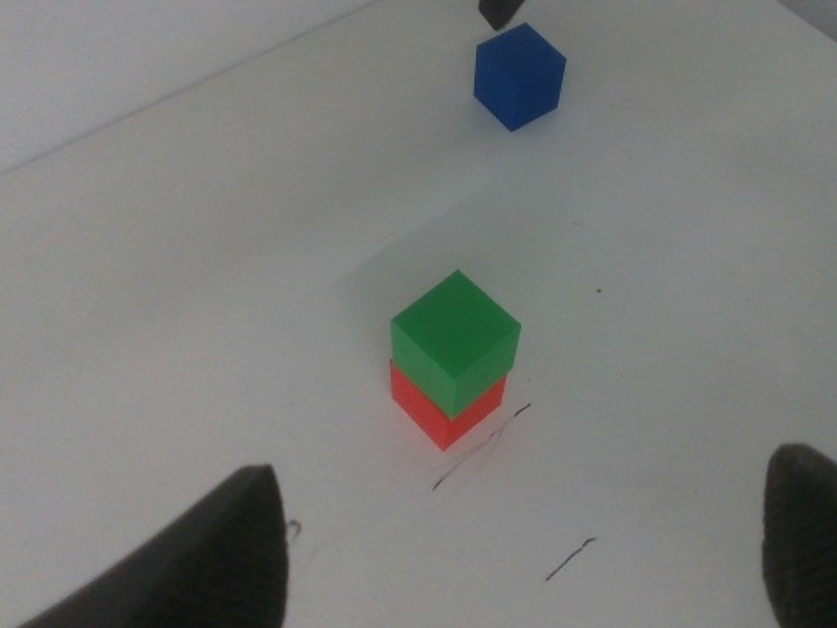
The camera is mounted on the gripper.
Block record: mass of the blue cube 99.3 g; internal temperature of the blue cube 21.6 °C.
**Question:** Left/right offset of the green cube at 454,337 with respect to the end effector? No need to be exact.
**Answer:** 30mm left

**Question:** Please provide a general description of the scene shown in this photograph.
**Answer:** The photograph shows a pale, smooth surface bearing a few dark pen-like marks. A green cube is stacked on a red one near the centre, and a blue cube stands apart towards the top. Dark, blurred gripper fingers intrude at the lower left and right edges.

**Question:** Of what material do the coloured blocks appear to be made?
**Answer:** The blocks appear to be made of a smooth, opaque material, possibly plastic or painted wood.

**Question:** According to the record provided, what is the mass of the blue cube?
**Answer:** The recorded mass of the blue cube is 99.3 g.

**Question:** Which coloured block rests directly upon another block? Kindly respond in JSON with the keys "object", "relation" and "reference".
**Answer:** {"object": "green cube", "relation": "on", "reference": "red cube"}

**Question:** Where along the depth axis is the green cube at 454,337, counting from the camera? No need to be exact.
**Answer:** Approximately 414mm

